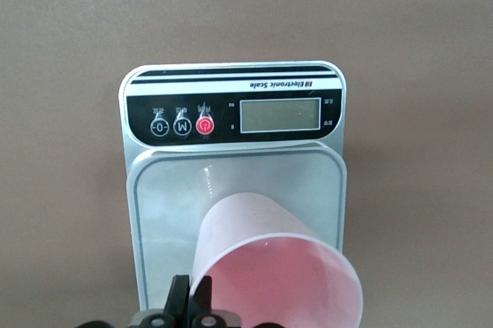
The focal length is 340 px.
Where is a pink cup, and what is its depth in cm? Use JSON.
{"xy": [276, 274], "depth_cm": 21.9}
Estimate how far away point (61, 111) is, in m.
0.23
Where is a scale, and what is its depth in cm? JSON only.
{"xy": [213, 132], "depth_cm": 22.8}
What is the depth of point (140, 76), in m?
0.21
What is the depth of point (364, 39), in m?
0.24
